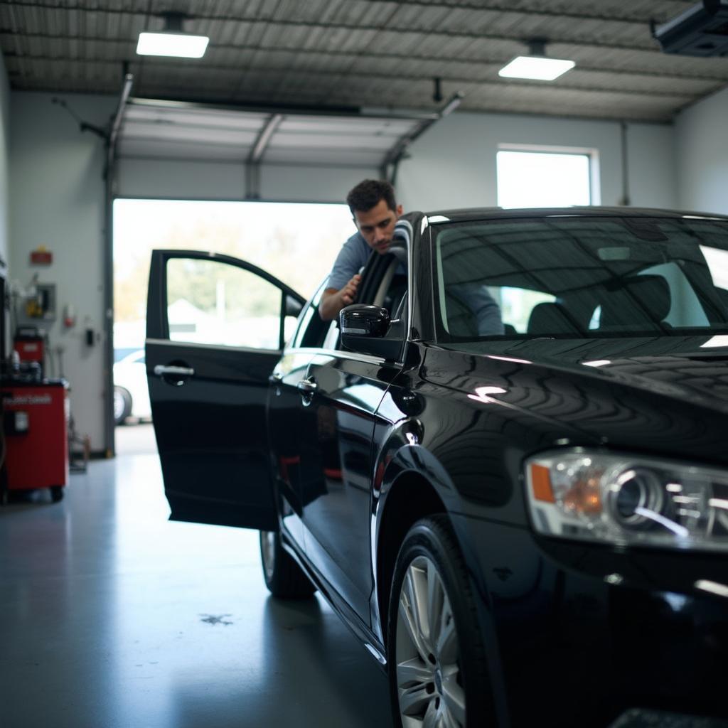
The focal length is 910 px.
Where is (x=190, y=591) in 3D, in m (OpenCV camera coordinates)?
(-0.81, 1.06, 4.24)

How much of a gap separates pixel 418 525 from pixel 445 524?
0.11 meters

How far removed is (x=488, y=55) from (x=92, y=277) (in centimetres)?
526

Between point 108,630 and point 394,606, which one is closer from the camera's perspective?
point 394,606

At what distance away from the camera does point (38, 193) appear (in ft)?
35.0

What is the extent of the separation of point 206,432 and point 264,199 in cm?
816

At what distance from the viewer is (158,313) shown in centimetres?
403

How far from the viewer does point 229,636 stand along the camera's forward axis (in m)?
3.50

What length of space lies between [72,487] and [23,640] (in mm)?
4880

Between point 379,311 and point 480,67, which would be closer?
point 379,311

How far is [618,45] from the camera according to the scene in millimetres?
9938

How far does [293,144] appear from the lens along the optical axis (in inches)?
441

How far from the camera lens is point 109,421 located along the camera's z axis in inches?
422

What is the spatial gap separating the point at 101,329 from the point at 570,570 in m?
10.1

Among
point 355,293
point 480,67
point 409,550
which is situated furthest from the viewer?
point 480,67

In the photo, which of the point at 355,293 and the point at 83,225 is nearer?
the point at 355,293

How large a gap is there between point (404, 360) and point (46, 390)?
595cm

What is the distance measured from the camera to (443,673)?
172 centimetres

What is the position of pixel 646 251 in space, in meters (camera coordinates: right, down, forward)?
(0.78, -0.31, 2.52)

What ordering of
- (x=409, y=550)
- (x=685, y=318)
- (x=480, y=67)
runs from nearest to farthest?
(x=409, y=550)
(x=685, y=318)
(x=480, y=67)

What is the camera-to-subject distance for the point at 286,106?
980 cm

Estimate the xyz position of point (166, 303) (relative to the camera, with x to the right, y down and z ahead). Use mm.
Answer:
(-886, -269, 4062)

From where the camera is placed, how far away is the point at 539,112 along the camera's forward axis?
12414mm
